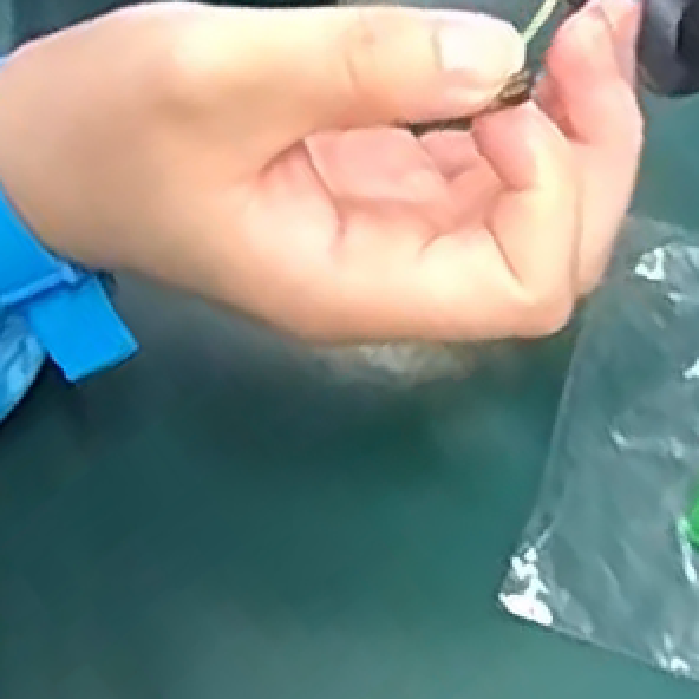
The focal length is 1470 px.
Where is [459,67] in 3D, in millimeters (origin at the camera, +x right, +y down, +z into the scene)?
(20, -50, 268)

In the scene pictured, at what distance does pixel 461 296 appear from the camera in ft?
0.897

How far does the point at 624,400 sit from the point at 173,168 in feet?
0.489

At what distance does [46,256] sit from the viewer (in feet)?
1.018

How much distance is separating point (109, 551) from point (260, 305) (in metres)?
0.109

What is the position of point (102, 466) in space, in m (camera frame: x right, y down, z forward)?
(-0.063, 0.030, 0.372)

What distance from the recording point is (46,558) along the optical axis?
35.8 cm

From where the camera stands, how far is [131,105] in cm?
27.4

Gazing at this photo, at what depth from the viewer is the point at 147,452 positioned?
0.378m

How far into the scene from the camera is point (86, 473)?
0.370 m

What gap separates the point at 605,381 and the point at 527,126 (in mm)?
122

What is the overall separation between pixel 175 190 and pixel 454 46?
0.058 metres

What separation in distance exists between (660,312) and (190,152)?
159 millimetres

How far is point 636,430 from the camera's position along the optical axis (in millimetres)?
371

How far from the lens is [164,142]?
10.80 inches

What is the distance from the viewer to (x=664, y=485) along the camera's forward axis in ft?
1.200

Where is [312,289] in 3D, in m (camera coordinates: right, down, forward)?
(-0.007, -0.011, 0.274)
